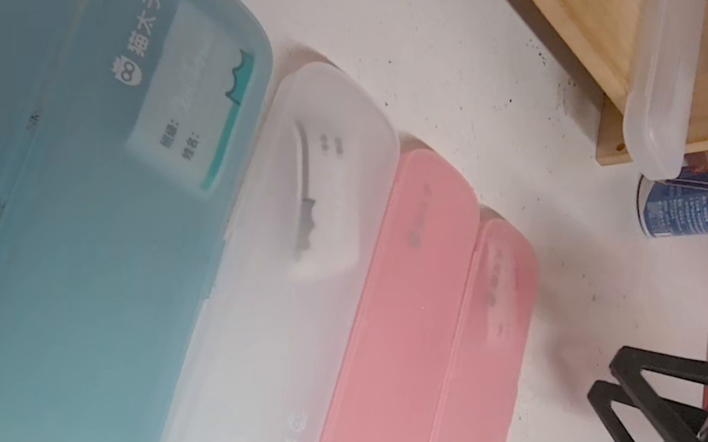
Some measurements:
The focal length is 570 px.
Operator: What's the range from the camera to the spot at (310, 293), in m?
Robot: roughly 0.295 m
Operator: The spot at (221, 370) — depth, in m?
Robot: roughly 0.255 m
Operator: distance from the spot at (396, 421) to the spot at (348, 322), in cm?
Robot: roughly 6.1 cm
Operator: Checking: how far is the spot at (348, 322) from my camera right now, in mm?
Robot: roughly 303 mm
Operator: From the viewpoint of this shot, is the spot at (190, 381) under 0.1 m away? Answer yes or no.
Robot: no
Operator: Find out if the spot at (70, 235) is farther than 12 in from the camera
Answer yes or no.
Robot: no
